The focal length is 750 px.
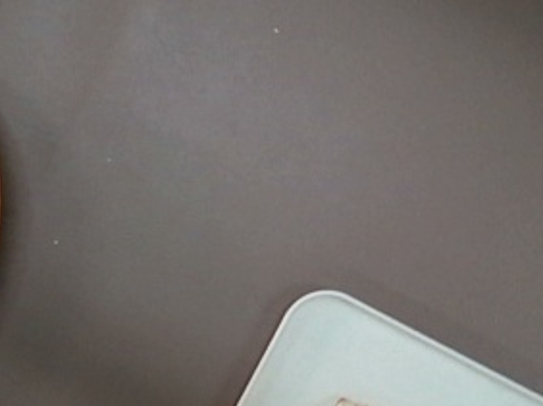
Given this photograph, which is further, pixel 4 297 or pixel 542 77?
pixel 542 77

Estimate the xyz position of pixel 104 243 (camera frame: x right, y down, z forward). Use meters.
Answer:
(-0.122, 0.030, 0.537)

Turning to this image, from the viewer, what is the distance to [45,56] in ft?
1.741

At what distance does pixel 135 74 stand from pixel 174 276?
0.492 ft

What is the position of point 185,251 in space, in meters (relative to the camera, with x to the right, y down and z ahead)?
(-0.064, 0.036, 0.545)

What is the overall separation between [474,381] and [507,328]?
4.7 centimetres

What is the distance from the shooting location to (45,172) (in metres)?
0.531

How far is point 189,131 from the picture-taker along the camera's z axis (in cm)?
54.5

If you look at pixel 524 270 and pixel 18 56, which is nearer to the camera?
pixel 18 56

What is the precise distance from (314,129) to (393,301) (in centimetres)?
13.9

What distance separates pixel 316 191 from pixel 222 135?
0.080m

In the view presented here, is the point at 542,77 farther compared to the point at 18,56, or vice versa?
the point at 542,77

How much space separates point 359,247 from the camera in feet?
1.840

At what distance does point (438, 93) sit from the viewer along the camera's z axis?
1.862 ft

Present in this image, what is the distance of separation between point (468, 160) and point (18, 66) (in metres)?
0.336

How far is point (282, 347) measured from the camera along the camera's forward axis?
55.1cm

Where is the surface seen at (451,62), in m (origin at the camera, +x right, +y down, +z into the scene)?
(0.128, -0.101, 0.569)

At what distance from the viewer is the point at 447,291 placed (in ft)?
1.867

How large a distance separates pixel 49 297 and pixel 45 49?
0.594 ft

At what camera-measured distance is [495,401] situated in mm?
572

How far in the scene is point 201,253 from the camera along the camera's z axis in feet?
1.793
